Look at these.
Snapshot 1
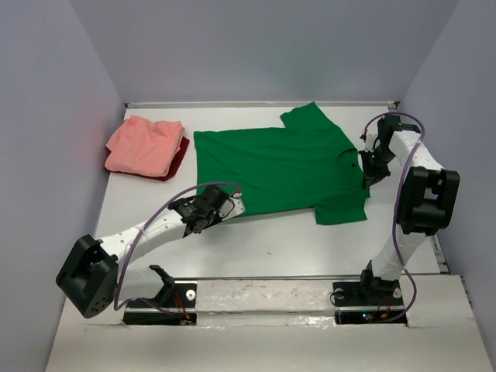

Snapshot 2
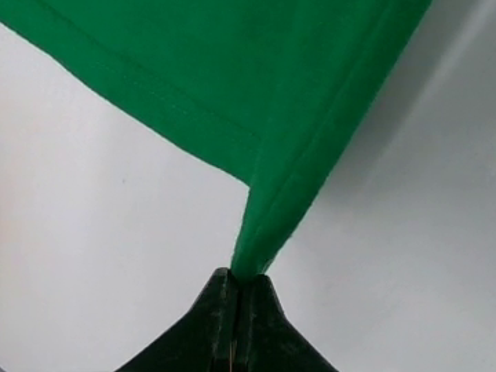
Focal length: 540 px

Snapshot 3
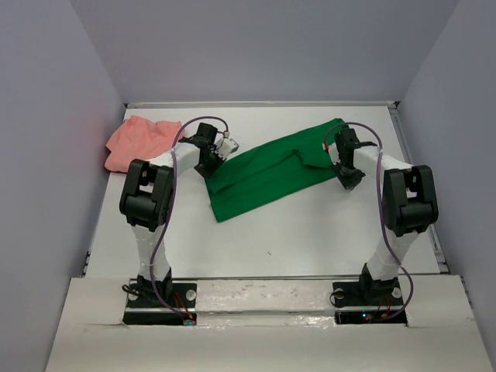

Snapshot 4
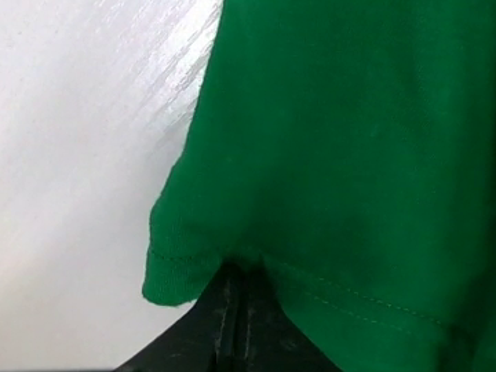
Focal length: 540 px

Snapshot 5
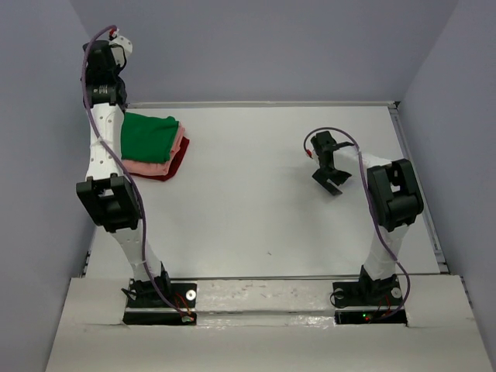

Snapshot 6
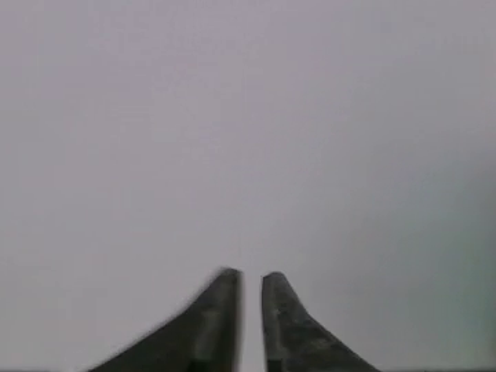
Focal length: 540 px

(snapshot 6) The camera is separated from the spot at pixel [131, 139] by 23 centimetres.
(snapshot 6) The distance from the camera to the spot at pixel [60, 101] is 21 centimetres.
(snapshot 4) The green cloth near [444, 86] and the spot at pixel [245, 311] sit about 7 centimetres from each other.
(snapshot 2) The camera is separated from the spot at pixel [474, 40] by 14 centimetres.
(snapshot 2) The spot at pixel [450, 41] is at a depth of 14 centimetres.
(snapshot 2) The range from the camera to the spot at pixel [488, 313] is 18 centimetres.
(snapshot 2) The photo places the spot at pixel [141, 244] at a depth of 26 centimetres.
